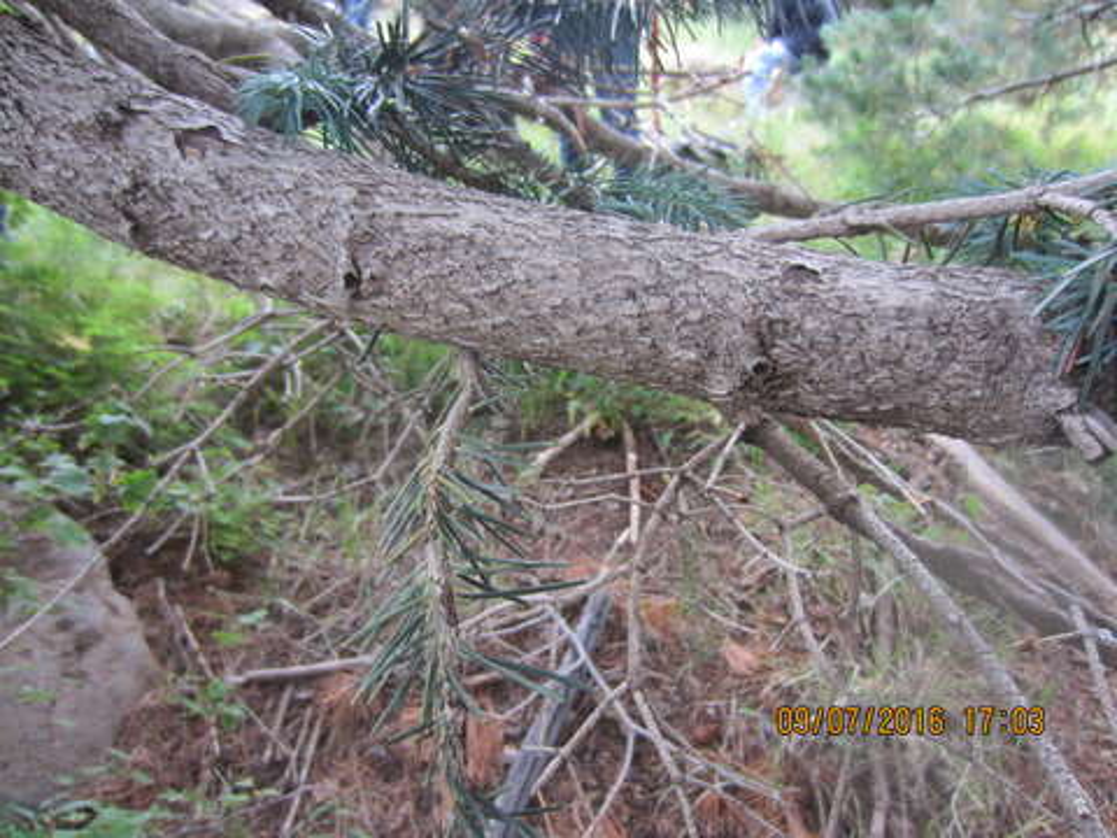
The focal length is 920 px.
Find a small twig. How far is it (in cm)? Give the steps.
Position in the image: (299, 671)
Edges: (226, 683), (375, 657)
Size in pixels = √((375 − 226)² + (683 − 657)²) = 151 px
True size ≈ 17.0 cm
Depth = focal length × true size / size in pixels = 920 × 17.0 / 151 = 103.6 cm
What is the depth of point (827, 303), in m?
0.58
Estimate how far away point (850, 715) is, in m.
0.81
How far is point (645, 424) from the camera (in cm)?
132.6
